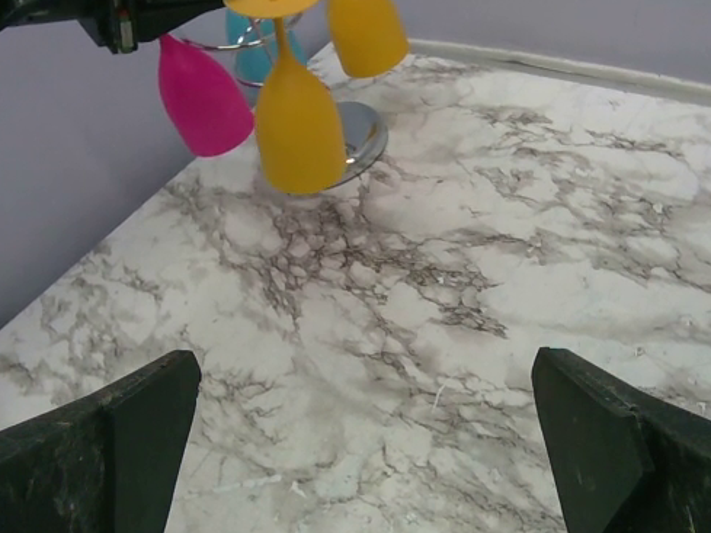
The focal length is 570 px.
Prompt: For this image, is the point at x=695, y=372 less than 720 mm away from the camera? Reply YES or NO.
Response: YES.

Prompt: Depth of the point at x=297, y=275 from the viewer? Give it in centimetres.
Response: 60.8 cm.

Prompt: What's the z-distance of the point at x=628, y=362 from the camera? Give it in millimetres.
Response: 418 mm.

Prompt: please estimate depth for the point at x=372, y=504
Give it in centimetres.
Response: 42.0 cm.

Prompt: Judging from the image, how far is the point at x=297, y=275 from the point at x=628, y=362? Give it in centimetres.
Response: 33.4 cm.

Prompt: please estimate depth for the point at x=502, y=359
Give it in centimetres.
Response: 45.9 cm.

